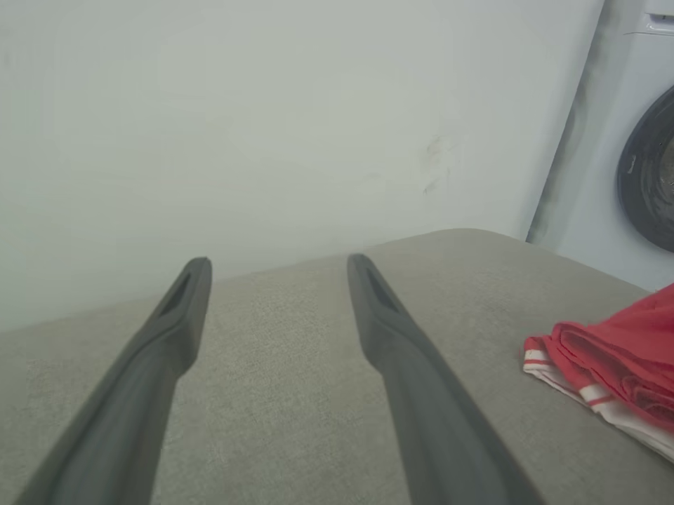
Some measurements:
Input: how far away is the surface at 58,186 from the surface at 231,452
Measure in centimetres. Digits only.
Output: 41.9
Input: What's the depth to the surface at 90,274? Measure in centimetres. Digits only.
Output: 47.2
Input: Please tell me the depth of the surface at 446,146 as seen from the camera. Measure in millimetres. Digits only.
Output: 810
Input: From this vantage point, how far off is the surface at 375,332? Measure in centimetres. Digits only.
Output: 8.5
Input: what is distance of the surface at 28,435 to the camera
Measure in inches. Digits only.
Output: 8.0
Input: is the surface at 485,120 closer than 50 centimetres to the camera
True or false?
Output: False
